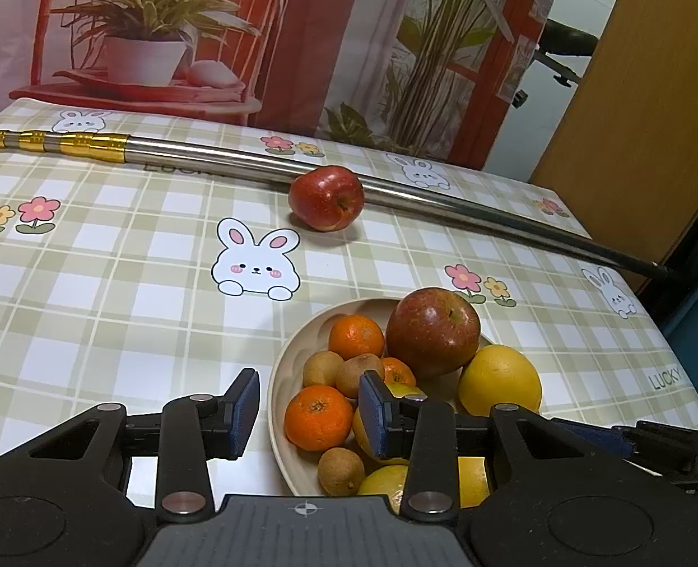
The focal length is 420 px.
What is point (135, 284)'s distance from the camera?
26.8cm

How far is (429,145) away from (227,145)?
473mm

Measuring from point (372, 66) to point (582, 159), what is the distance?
0.402 m

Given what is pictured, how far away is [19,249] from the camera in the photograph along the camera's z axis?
0.818 feet

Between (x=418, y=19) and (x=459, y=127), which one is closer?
(x=418, y=19)

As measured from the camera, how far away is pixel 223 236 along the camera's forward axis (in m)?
0.335

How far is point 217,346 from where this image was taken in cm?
25.6

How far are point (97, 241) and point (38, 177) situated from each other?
125 mm

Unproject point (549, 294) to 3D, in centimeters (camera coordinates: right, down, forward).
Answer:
(22.3, 1.2, 43.0)

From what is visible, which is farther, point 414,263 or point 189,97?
point 189,97

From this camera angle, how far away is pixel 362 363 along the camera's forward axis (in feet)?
0.721

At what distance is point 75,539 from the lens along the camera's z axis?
4.3cm

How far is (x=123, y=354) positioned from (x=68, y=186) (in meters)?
0.201

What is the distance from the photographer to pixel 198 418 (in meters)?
0.089

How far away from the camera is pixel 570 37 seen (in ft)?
2.509

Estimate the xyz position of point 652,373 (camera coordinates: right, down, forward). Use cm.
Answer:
(36.2, 10.5, 39.2)

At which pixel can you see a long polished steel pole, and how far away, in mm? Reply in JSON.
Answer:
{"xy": [455, 207], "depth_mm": 451}
